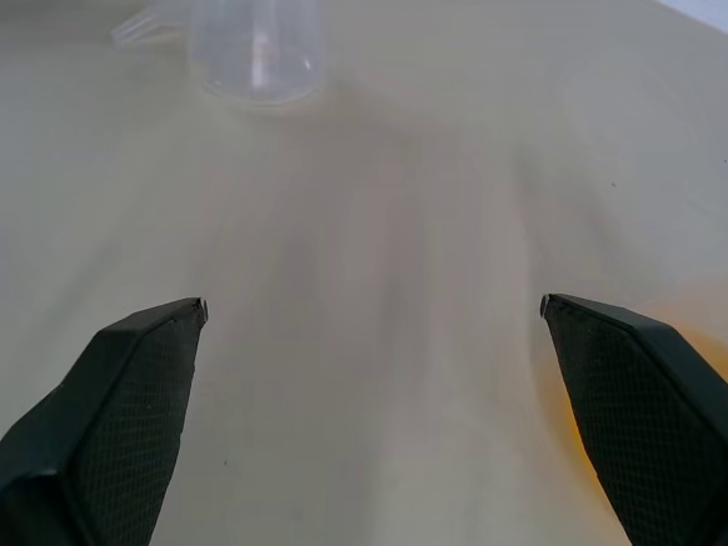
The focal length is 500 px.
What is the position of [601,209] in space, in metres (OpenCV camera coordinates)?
(0.130, -0.035, 0.273)

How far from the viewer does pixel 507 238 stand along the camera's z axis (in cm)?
24.6

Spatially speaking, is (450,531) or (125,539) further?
(450,531)

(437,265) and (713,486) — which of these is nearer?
(713,486)

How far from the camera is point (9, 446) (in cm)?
5.6

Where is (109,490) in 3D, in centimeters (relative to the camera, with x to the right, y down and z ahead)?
(-3.2, 2.8, 6.1)

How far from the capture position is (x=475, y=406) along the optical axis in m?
0.183

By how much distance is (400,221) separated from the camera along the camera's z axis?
0.775 ft

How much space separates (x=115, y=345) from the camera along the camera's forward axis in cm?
7.0

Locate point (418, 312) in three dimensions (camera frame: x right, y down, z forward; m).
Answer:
(0.023, 0.017, 0.206)

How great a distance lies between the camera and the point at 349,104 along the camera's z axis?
0.276 metres

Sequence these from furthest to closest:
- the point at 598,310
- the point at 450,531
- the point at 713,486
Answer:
the point at 450,531
the point at 598,310
the point at 713,486

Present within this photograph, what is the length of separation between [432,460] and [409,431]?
0.012m

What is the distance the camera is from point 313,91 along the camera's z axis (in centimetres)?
27.6

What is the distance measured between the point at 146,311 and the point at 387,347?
0.118 metres

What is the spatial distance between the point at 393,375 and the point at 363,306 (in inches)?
1.25

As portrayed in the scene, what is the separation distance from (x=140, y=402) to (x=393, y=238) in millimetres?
169

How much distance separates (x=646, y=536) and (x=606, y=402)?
0.063 feet

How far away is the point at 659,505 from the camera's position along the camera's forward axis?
6.7cm

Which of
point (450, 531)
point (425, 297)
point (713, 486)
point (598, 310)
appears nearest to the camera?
point (713, 486)

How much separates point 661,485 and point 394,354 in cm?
12.9

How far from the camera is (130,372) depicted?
0.067m

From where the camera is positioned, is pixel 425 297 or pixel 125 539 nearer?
pixel 125 539
